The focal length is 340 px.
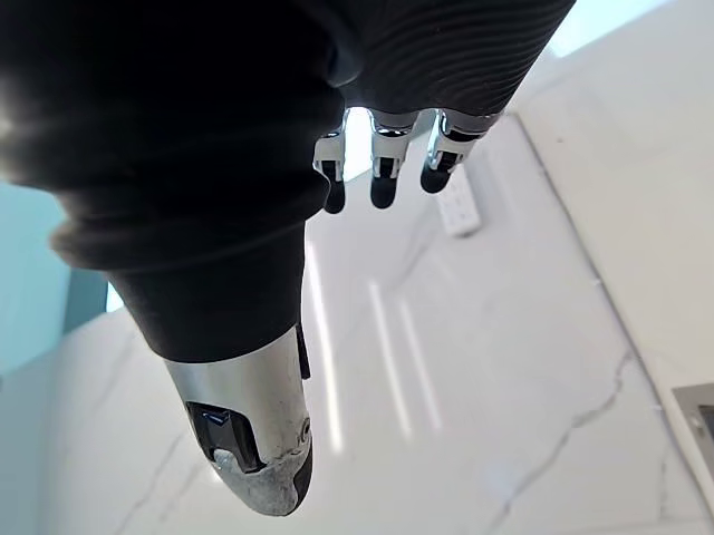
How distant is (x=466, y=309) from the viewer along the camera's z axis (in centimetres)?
69.0

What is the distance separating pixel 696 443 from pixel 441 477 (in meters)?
0.388

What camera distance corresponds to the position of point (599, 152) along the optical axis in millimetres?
539

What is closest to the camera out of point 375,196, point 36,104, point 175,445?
point 36,104

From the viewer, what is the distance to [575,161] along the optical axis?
56.8 centimetres

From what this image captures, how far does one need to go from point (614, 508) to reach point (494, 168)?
635mm

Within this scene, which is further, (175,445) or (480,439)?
(175,445)

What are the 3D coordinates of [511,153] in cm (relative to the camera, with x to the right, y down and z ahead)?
(34.7, -27.0, 71.8)

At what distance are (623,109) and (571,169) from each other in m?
0.105

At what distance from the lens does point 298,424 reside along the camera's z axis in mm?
78

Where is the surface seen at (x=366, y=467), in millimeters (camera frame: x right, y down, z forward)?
(39, 391, 709)

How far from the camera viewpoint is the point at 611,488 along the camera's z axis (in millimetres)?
516

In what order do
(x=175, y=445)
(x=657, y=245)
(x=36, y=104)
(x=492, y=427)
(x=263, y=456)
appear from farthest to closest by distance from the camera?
1. (x=175, y=445)
2. (x=492, y=427)
3. (x=657, y=245)
4. (x=263, y=456)
5. (x=36, y=104)

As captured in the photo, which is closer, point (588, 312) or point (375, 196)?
point (375, 196)

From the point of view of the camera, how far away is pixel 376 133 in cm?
15.8

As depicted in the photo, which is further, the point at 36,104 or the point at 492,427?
the point at 492,427

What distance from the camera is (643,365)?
0.534 metres

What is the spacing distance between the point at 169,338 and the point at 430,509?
2.396ft

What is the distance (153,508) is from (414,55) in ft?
3.955

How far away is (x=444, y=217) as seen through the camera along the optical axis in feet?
2.462

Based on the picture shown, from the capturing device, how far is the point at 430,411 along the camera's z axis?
2.219 feet

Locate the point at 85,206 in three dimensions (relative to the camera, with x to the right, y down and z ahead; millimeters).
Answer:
(-38, -11, 49)

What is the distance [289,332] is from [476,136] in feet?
0.396
